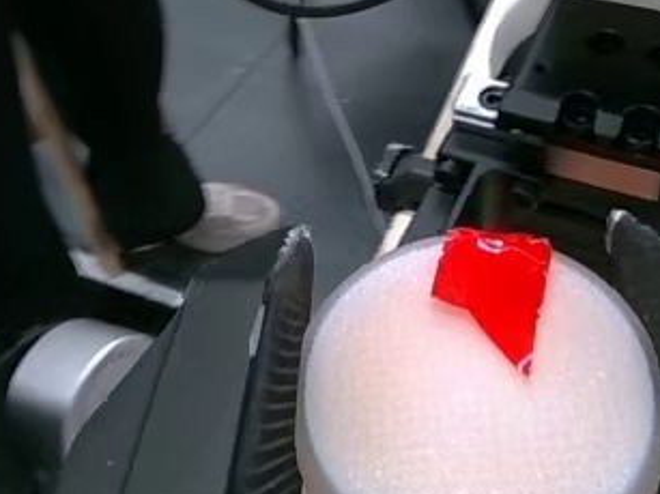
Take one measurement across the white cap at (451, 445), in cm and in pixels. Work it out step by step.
Physical size ≈ 3.5 cm
Opposite edges: (297, 425), (659, 474)
Size in pixels = √((659 - 297)² + (474 - 425)²) = 365 px
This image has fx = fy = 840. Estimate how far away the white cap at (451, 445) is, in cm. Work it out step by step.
Depth = focal length · physical size / size in pixels = 840 · 3.5 / 365 = 8.1 cm
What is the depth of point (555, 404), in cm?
8.0
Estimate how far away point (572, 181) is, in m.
0.14
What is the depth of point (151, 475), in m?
0.06
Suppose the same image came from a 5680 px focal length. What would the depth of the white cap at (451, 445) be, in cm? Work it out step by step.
Depth = focal length · physical size / size in pixels = 5680 · 3.5 / 365 = 54.5 cm
